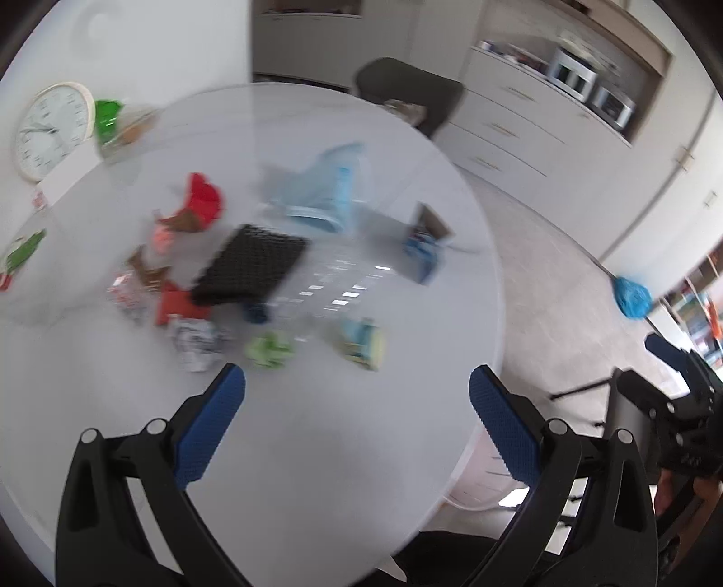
farther of the spot at pixel (476,76) and the spot at pixel (201,316) ... The spot at pixel (476,76).
distance from camera to the spot at pixel (565,225) ... 1.62 metres.
the spot at pixel (345,219) camera depth ... 0.35 metres.
the spot at pixel (485,101) distance to camera ... 1.34 metres.
depth at the spot at pixel (456,158) ... 1.80 metres.
the spot at pixel (161,210) camera depth ... 0.35 metres.
